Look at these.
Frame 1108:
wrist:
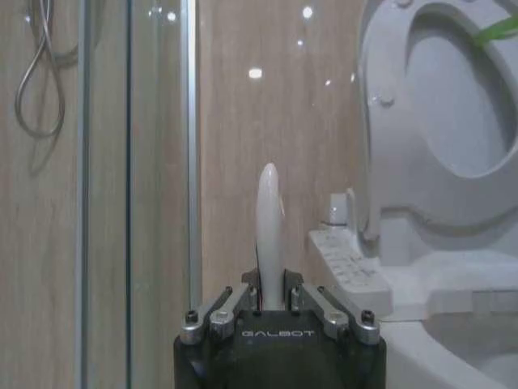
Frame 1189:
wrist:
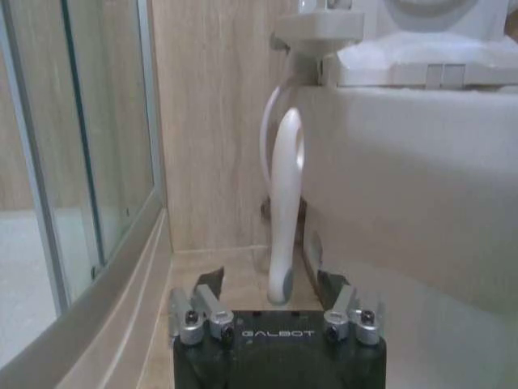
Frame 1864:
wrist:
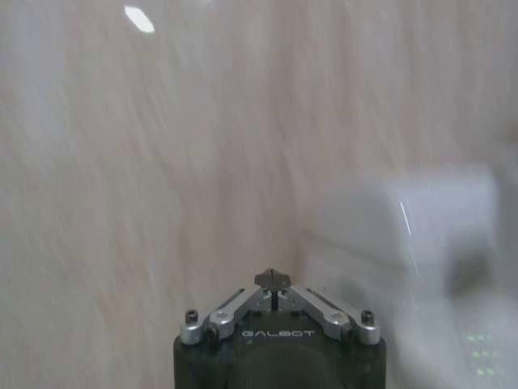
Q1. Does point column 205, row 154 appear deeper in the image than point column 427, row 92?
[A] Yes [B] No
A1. B

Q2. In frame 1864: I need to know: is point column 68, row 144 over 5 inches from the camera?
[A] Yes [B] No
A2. A

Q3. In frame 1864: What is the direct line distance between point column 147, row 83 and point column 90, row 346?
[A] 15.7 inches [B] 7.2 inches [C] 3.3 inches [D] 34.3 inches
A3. B

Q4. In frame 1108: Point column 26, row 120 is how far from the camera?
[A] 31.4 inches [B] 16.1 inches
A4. A

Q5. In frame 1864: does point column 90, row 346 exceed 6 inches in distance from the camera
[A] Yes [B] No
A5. A

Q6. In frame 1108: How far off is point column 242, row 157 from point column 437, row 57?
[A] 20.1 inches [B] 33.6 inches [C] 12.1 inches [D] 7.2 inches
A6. A

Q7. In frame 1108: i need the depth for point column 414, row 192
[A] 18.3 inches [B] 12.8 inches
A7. A

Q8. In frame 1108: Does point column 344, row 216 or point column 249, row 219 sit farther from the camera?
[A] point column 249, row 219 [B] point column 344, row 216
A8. A

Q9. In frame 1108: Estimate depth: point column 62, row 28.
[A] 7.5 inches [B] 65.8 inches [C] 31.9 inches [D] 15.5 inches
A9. C

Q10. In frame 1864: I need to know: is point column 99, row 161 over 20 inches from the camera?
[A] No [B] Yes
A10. A

